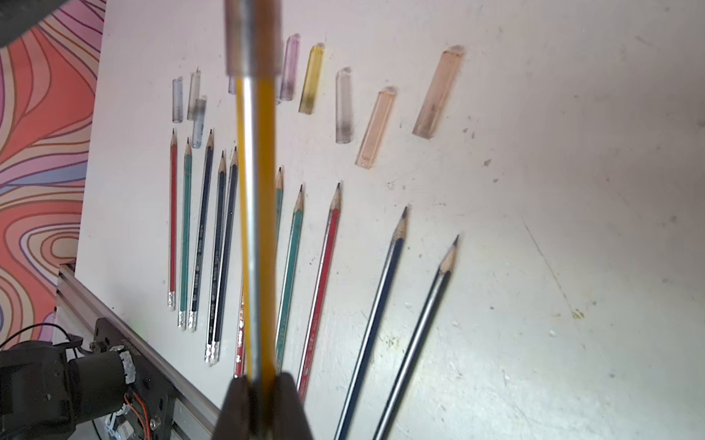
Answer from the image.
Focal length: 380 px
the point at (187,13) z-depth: 16 in
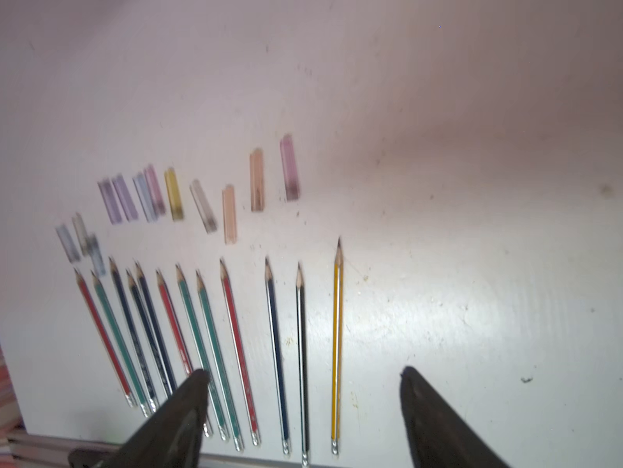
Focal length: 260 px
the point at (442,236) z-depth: 8 in
